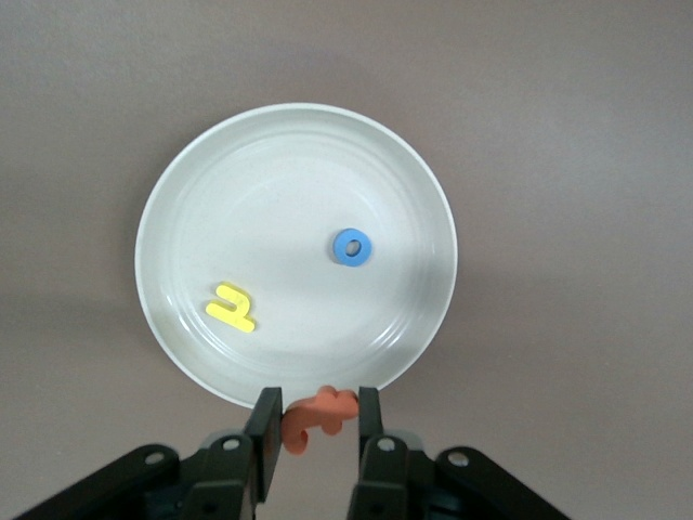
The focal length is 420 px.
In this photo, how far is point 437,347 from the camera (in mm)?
319

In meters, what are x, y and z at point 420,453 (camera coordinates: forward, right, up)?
(0.121, 0.021, -0.055)

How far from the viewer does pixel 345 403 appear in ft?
0.49

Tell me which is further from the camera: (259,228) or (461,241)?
(461,241)

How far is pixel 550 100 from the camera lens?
28.8 cm

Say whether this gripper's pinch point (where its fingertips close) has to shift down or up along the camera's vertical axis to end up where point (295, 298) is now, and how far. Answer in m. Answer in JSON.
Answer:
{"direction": "up", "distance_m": 0.035}

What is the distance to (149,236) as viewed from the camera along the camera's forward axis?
0.24 meters

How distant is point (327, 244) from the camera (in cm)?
28.0

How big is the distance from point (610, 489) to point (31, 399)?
0.48 metres

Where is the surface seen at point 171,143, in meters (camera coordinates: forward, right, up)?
(0.253, -0.108, 0.072)

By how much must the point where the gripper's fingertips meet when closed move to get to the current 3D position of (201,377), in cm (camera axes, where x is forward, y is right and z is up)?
(10.5, -8.4, -1.5)

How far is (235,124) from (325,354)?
164mm

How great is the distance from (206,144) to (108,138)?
0.210 feet

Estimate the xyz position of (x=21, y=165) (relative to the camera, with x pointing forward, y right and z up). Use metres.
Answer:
(0.241, -0.191, 0.056)

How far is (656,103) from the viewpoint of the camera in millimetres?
303

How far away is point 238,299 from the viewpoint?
27.4 cm

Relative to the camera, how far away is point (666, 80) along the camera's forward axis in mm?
300

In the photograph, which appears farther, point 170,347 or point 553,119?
point 553,119

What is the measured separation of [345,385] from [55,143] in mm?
236

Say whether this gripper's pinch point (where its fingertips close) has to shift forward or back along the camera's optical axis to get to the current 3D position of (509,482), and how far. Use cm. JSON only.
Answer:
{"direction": "back", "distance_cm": 6.3}

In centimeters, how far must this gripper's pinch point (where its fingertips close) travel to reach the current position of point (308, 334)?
13.1

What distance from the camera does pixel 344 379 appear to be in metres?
0.30

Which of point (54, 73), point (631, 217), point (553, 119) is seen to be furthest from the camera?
point (631, 217)

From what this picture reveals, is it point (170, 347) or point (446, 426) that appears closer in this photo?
point (170, 347)

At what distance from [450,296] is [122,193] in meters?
0.22

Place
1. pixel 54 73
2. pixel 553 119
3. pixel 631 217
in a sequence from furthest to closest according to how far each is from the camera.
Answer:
pixel 631 217 → pixel 553 119 → pixel 54 73

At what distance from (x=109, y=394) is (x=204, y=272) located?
0.11m
